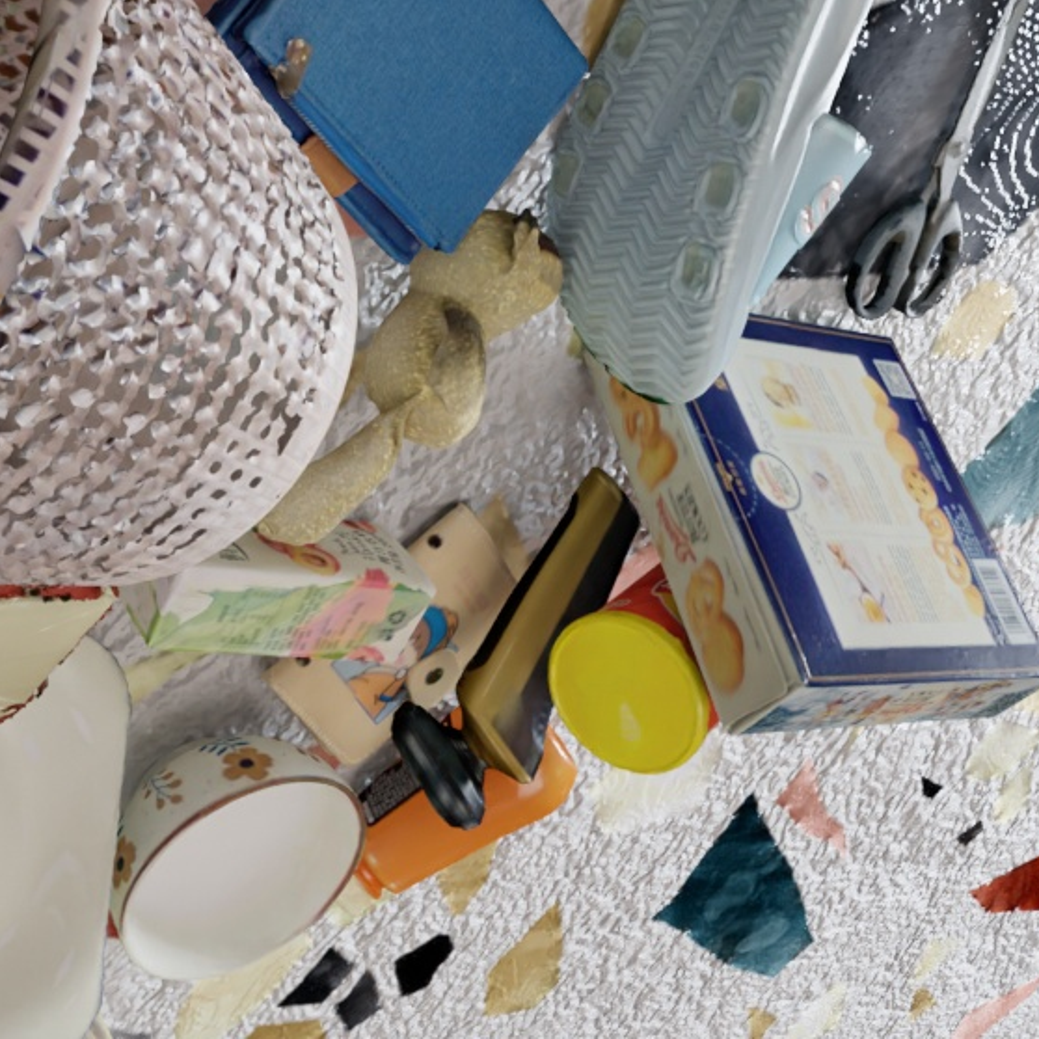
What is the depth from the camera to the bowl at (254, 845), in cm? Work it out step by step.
Edges: (115, 858), (359, 858)
Physical size across the line of sight ~ 10.4 cm
Size in pixels = 359 - 115 = 244 px
Focal length ~ 1710 px
Depth = focal length * physical size / size in pixels = 1710 * 10.4 / 244 = 72.9 cm
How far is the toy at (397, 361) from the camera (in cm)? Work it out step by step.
Edges: (525, 214), (314, 542)
Physical size across the line of sight ~ 14.7 cm
Size in pixels = sqrt((525 - 314)**2 + (542 - 214)**2) = 390 px
Depth = focal length * physical size / size in pixels = 1710 * 14.7 / 390 = 64.5 cm
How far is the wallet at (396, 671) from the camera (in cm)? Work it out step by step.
Edges: (306, 730), (521, 539)
Physical size across the line of sight ~ 12.8 cm
Size in pixels = sqrt((521 - 306)**2 + (730 - 539)**2) = 288 px
Depth = focal length * physical size / size in pixels = 1710 * 12.8 / 288 = 76.0 cm
